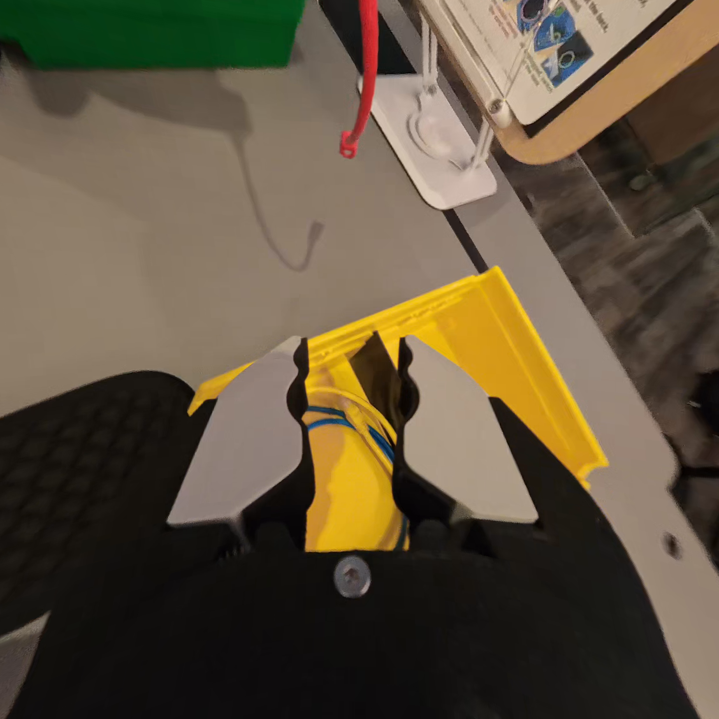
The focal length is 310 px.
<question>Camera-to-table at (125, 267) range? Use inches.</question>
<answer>From the lens, the table at (125, 267) is about 10.7 inches away.</answer>
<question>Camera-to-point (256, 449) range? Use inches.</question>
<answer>From the lens, point (256, 449) is about 3.0 inches away.</answer>
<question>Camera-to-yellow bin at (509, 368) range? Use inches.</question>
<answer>From the lens, the yellow bin at (509, 368) is about 13.0 inches away.</answer>
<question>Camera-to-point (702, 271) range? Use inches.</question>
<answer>From the lens, point (702, 271) is about 97.8 inches away.</answer>
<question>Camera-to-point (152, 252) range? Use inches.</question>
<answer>From the lens, point (152, 252) is about 11.2 inches away.</answer>
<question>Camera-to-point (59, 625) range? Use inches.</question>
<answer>From the lens, point (59, 625) is about 1.9 inches away.</answer>
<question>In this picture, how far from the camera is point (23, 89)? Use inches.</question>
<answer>Judging by eye, point (23, 89) is 10.9 inches from the camera.</answer>
